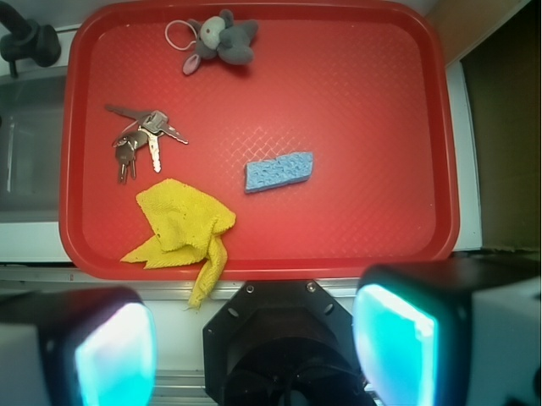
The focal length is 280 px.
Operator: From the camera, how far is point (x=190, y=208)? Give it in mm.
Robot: Point (x=190, y=208) sits about 277 millimeters away.
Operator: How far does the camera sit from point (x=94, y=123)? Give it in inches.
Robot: The camera is 11.6 inches from point (x=94, y=123).
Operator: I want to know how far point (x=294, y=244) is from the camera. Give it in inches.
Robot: Maybe 11.3 inches.
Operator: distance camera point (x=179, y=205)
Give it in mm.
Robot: The camera is 278 millimeters from point (x=179, y=205).
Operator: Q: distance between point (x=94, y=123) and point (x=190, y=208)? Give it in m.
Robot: About 0.146 meters.
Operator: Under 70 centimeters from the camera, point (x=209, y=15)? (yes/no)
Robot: yes
